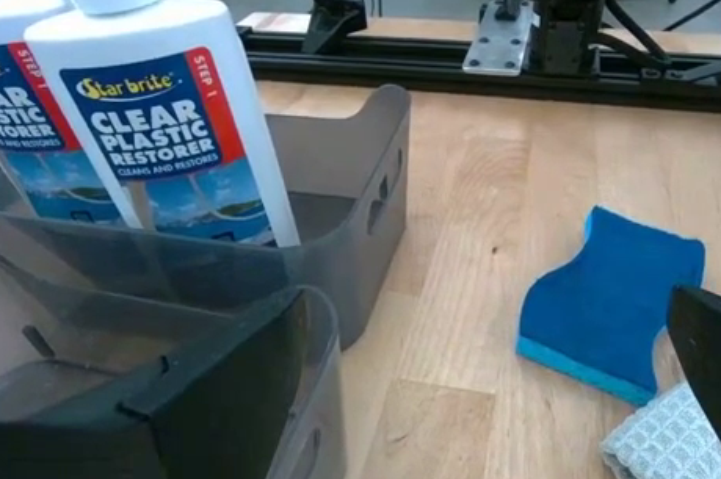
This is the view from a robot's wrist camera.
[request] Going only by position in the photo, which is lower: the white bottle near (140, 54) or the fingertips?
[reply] The fingertips.
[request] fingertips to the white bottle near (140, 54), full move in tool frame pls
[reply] Left 11.1 centimetres; up 4.9 centimetres; forward 8.1 centimetres.
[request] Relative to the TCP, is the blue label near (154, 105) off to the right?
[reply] No.
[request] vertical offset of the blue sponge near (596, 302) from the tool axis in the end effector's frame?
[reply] Down 6.8 centimetres.
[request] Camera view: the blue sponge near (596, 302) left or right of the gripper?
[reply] Right.
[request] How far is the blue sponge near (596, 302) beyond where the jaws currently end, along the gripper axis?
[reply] About 12.0 centimetres.
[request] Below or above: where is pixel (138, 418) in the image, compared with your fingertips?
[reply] Below.
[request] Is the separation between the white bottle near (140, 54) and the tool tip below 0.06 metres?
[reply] No.
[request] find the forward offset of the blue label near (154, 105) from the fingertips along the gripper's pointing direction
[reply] About 8.6 centimetres.
